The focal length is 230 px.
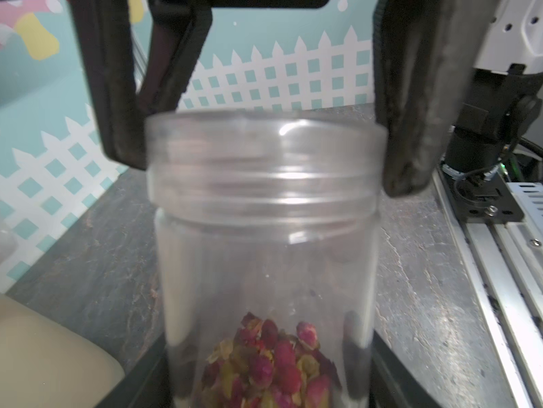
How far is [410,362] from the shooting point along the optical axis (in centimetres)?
22.2

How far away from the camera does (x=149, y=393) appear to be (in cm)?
6.1

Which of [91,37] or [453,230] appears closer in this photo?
[91,37]

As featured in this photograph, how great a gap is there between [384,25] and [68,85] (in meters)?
0.712

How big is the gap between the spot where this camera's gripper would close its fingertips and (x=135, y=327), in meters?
0.292

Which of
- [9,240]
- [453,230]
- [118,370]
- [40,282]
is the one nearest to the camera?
[118,370]

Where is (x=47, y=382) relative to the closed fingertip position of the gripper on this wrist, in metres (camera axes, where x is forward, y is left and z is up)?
(0.065, 0.157, -0.069)

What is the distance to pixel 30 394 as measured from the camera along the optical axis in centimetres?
15.2

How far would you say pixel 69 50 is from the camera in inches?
20.59

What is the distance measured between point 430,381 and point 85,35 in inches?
12.34

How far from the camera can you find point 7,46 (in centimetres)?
42.8

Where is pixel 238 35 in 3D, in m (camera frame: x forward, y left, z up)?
(0.584, 0.087, 0.413)

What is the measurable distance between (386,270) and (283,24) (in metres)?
0.562

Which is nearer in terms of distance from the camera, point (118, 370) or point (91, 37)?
point (91, 37)

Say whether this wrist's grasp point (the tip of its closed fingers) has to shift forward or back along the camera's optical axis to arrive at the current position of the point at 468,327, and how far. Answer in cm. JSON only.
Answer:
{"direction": "forward", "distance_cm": 13.5}

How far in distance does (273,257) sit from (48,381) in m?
0.219

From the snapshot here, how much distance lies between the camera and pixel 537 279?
0.246 metres

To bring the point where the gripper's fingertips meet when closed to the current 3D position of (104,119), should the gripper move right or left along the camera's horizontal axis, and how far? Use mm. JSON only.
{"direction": "left", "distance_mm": 50}

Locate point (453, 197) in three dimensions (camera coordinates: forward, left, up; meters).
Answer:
(0.319, -0.254, 0.008)

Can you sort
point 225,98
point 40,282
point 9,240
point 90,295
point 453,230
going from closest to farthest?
point 453,230 → point 90,295 → point 40,282 → point 9,240 → point 225,98

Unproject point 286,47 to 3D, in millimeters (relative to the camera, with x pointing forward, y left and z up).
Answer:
(575, -40, 377)

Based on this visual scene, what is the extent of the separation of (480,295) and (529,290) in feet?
0.150

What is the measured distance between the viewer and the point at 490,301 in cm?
24.3

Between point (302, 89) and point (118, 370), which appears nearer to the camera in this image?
point (118, 370)

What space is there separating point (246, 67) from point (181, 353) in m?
0.699

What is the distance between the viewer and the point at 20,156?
0.452 m

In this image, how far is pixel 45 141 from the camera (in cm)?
48.9
